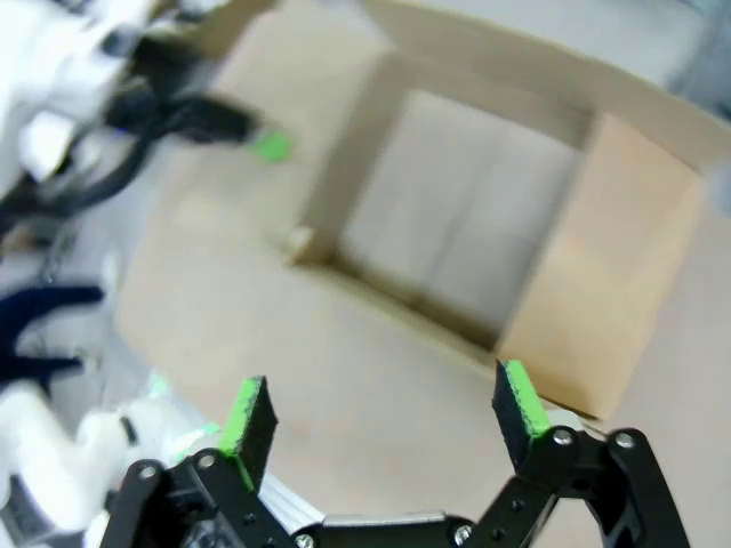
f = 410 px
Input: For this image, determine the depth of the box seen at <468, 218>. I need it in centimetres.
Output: 45.9 cm.
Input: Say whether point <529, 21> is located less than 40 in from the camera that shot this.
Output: Yes.
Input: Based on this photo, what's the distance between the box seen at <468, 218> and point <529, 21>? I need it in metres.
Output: 0.301 m.
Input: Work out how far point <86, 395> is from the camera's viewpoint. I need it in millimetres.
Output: 2050 mm.
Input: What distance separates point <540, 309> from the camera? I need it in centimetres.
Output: 33.3 cm.
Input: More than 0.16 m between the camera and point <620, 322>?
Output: Yes.
